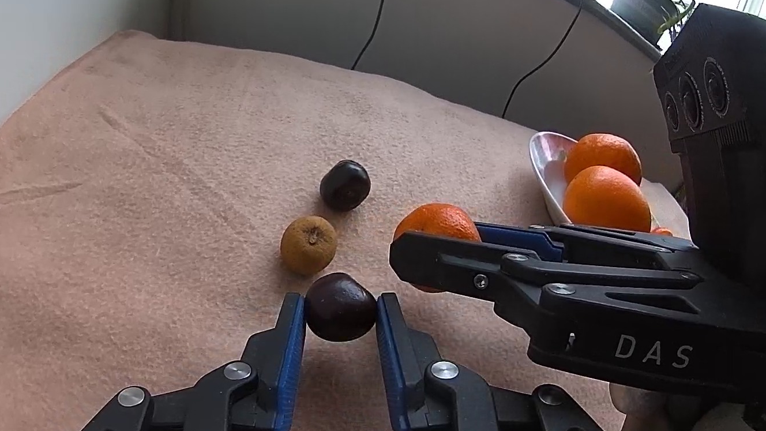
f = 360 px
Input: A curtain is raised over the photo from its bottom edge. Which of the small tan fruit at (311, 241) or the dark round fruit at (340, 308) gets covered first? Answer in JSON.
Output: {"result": "the dark round fruit"}
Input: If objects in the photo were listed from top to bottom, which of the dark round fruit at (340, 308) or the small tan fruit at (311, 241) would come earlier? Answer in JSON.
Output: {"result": "the small tan fruit"}
